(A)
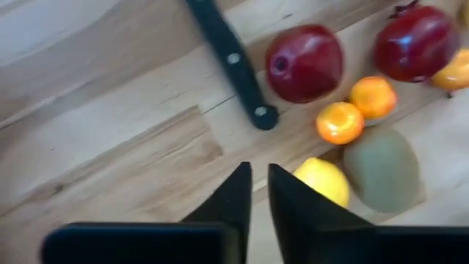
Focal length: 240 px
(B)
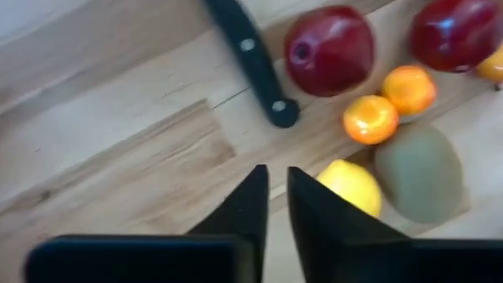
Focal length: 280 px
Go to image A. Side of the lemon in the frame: right.
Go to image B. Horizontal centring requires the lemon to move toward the left.
